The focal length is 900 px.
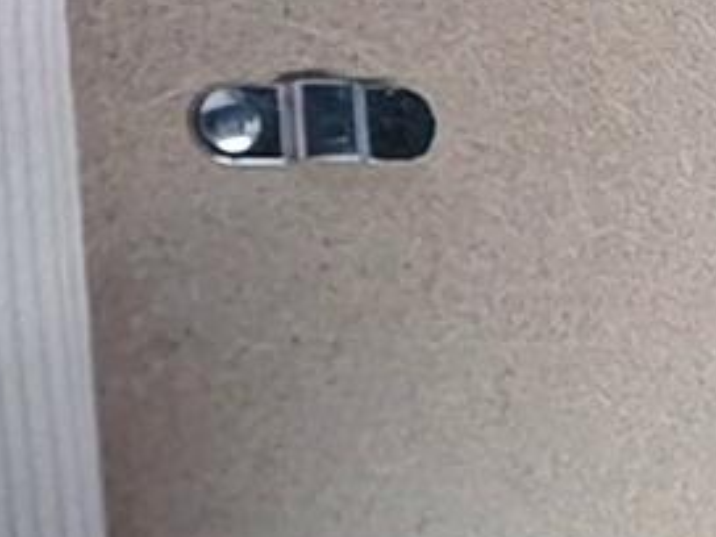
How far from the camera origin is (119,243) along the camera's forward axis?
0.276 ft

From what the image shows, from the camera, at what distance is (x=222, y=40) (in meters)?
0.090

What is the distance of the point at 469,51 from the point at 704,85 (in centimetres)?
4.0

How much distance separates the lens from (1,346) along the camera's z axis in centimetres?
7.0

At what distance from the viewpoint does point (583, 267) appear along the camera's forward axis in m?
0.108

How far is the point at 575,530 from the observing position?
0.348 ft

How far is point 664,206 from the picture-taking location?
0.115 metres

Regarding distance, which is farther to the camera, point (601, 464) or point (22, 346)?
point (601, 464)

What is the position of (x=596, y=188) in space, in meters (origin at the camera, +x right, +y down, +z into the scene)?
(0.030, -0.010, 0.110)

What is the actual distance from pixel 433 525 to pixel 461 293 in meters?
0.026

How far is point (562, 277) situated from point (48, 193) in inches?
2.40

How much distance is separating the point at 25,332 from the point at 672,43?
0.305 ft

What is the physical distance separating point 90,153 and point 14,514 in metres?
0.035

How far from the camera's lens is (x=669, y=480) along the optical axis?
0.114 meters

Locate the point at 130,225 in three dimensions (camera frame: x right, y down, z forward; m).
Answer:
(-0.022, -0.004, 0.085)

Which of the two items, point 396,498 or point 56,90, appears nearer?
point 56,90

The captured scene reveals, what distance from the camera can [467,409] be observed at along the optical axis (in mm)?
100

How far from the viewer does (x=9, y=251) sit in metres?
0.071

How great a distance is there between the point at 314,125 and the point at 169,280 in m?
0.022

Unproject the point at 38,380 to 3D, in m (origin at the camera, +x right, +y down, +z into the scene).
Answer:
(-0.026, 0.009, 0.071)

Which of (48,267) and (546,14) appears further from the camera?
(546,14)
